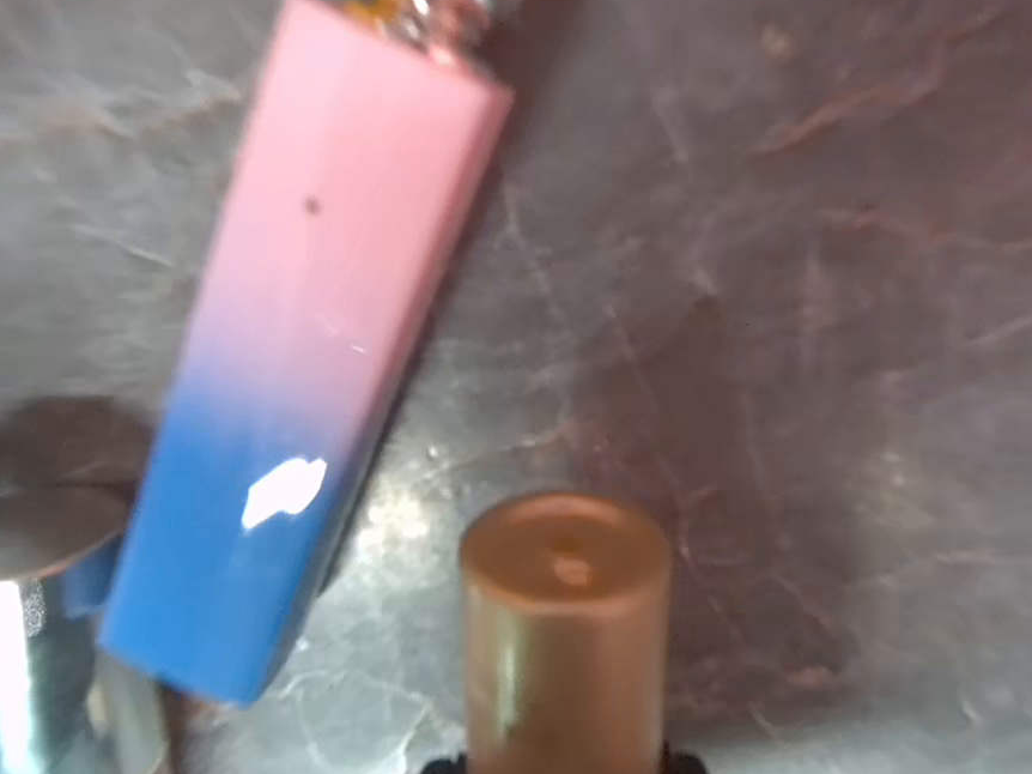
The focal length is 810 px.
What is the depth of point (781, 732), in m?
0.108
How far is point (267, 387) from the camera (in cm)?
8.0
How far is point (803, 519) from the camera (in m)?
0.100
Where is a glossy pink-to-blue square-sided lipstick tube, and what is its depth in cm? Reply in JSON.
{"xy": [377, 113], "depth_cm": 7.3}
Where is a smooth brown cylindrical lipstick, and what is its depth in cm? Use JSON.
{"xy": [562, 557], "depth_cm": 7.6}
